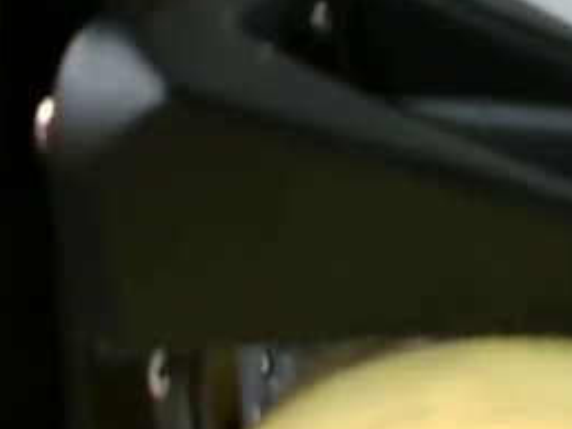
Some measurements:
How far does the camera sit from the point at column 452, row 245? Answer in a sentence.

The point at column 452, row 245 sits 0.108 meters from the camera.

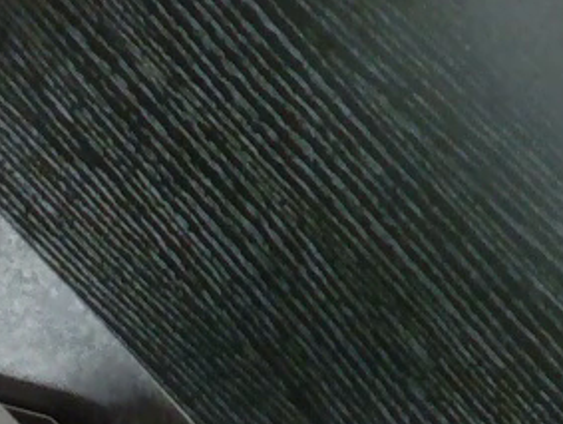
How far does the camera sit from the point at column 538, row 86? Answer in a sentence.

The point at column 538, row 86 sits 0.473 meters from the camera.

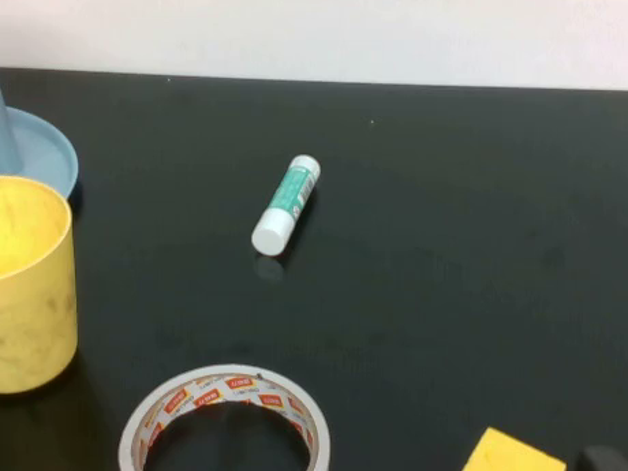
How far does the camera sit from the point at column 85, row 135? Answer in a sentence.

The point at column 85, row 135 sits 0.595 meters from the camera.

